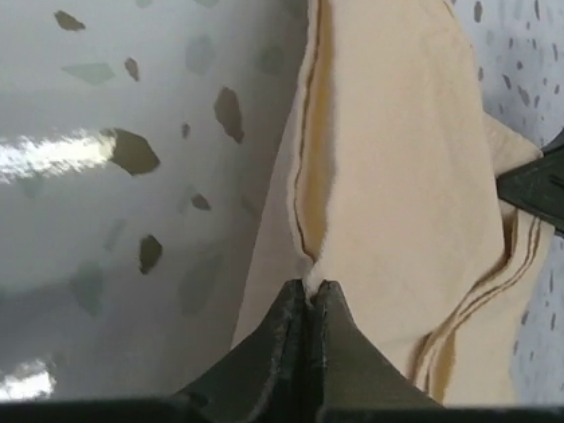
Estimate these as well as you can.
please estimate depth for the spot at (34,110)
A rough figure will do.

Estimated at 15 cm.

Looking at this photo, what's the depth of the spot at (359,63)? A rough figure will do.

22 cm, roughly.

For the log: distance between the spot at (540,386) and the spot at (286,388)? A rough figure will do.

They're about 50 cm apart.

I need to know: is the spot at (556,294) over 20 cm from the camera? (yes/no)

Yes

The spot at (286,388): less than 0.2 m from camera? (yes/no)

Yes

